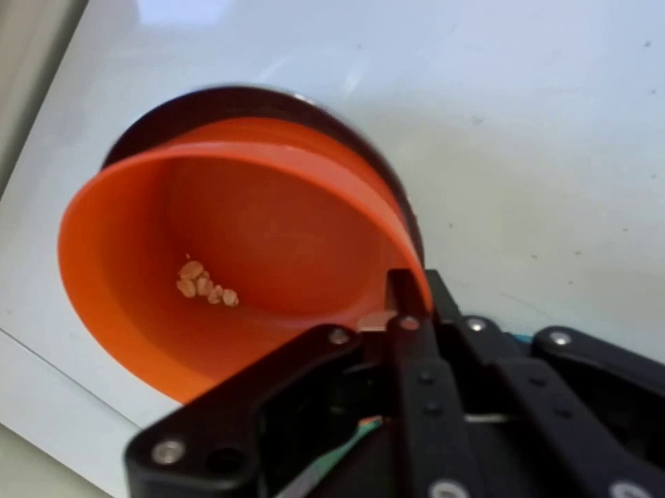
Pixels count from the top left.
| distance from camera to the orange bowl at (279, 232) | 20 cm |
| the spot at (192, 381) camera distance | 19 cm |
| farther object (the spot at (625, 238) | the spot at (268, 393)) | the spot at (625, 238) |
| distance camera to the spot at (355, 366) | 12 cm |
